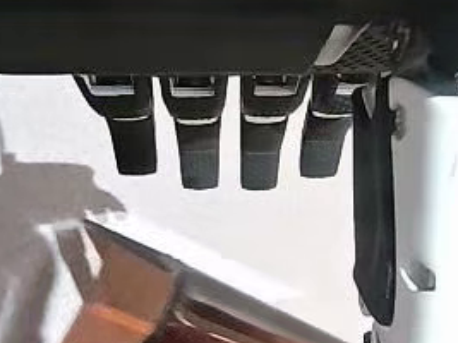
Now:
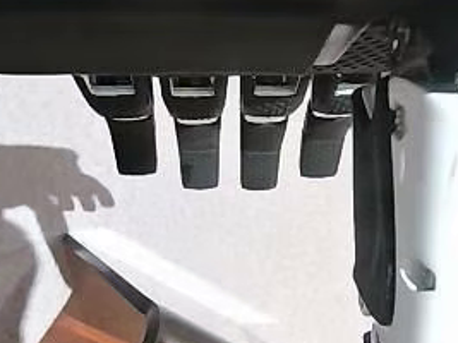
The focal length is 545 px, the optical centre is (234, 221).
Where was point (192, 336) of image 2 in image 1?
[220, 292]
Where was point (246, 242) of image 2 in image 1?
[266, 219]
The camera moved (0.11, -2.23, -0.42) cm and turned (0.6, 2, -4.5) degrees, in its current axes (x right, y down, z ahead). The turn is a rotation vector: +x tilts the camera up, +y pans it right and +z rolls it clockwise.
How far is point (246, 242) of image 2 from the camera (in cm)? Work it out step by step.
Match in image 1: (266, 219)
Lens distortion: small
Corrected for the turn = (266, 219) rotated by (-0.6, -2, 4.5) degrees = (247, 226)
Parallax in y = 226 - 242 = -16 px
Pixels from centre = 226 - 221 = 5 px
Depth = (focal length * move down - pixels from centre * move ahead) / parallax = (545 * (-2.23) - 5 * (-0.42)) / (-16) = (-1215.35 - (-2.1)) / (-16) = -1213.25 / (-16) = 75.8 cm
